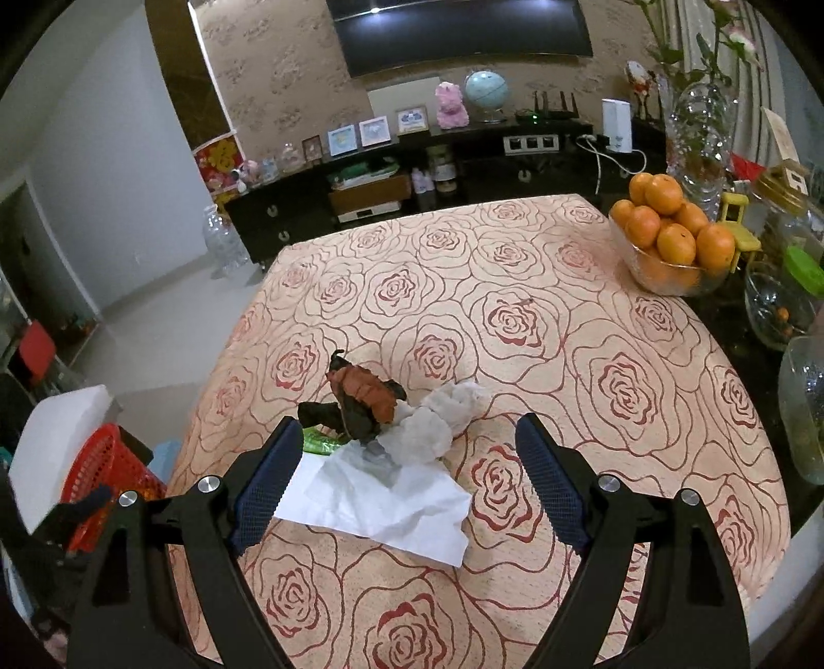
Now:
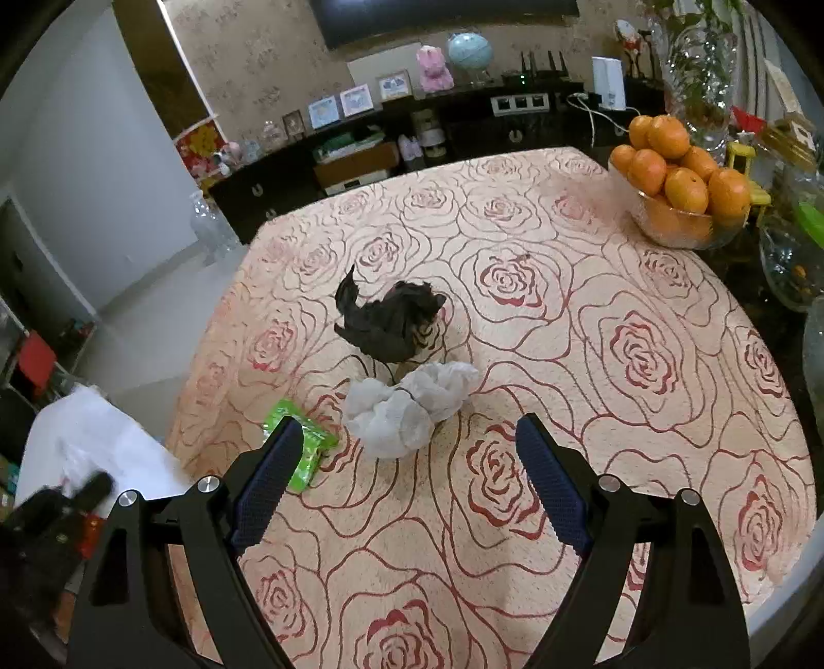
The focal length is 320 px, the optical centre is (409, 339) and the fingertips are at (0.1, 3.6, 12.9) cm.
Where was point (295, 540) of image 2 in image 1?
[314, 540]
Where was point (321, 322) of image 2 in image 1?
[342, 348]
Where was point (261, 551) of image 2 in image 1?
[280, 550]
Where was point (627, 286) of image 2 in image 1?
[617, 330]
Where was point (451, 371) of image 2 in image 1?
[464, 388]
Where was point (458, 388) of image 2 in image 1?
[469, 403]
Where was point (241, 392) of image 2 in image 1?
[264, 406]
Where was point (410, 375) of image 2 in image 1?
[428, 396]
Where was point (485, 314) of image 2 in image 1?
[491, 351]
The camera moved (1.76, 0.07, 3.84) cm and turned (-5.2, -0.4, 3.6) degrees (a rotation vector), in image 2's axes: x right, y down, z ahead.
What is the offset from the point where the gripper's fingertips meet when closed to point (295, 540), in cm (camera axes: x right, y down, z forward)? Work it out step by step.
Match in image 1: (314, 540)
Lens distortion: too large to triangulate
Estimated depth ≈ 18.8 cm
Right of the camera ≈ -8.3 cm
Down from the camera ≈ 14.6 cm
From the fingertips = (right, down, depth) - fingertips = (-8.3, 14.6, 18.8) - (0.1, 3.6, 12.9) = (-8.4, 11.0, 5.9) cm
Between the fingers? no
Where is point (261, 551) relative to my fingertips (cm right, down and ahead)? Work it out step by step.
Match in image 1: (280, 550)
Lens distortion: too large to triangulate
Estimated depth ≈ 18.6 cm
Right of the camera ≈ -11.4 cm
Down from the camera ≈ 16.4 cm
From the fingertips = (right, down, depth) - fingertips = (-11.4, 16.4, 18.6) - (0.1, 3.6, 12.9) = (-11.5, 12.8, 5.7) cm
Between the fingers? no
